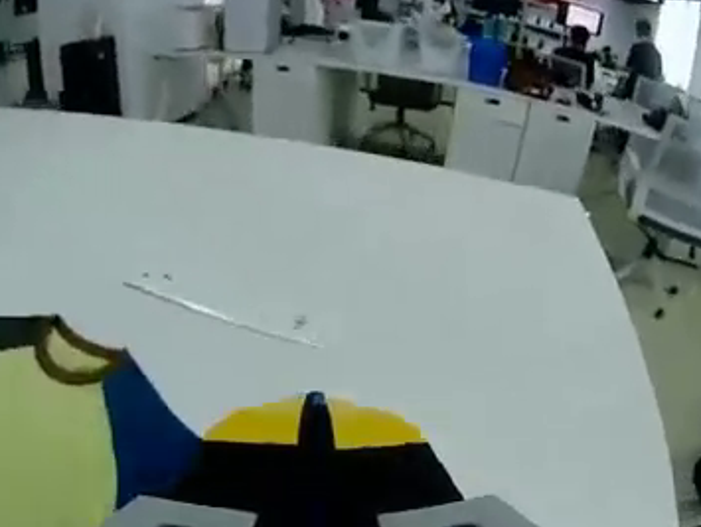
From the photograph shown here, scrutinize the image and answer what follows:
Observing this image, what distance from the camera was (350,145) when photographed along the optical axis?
9.892 feet

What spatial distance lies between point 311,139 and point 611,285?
6.734ft

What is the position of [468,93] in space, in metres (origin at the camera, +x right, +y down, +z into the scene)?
(0.640, -0.877, 2.015)

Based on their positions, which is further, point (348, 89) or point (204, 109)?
point (204, 109)

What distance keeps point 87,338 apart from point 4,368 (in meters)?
0.119

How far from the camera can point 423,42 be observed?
2036mm

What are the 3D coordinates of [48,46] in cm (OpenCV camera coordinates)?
(-238.4, -167.1, 233.5)

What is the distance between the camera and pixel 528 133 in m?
2.034

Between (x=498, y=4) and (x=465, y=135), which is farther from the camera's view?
(x=498, y=4)

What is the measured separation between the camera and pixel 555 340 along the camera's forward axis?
0.511m

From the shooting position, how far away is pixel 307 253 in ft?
2.062

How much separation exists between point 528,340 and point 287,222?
1.395 feet

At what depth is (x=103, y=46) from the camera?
2111 millimetres

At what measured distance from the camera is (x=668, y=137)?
1.384 m

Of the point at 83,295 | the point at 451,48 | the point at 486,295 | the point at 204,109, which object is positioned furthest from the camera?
the point at 204,109

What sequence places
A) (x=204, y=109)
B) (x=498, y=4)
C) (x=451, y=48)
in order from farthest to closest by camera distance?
(x=498, y=4) > (x=204, y=109) > (x=451, y=48)

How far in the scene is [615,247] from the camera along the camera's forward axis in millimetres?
2253

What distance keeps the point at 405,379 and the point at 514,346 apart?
15.8 centimetres

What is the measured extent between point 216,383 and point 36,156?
874mm

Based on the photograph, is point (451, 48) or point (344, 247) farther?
point (451, 48)

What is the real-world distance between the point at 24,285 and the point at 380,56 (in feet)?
6.860

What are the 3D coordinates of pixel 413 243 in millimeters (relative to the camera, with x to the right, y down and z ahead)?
(103, -31, 676)

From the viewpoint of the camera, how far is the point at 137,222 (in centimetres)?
64.5
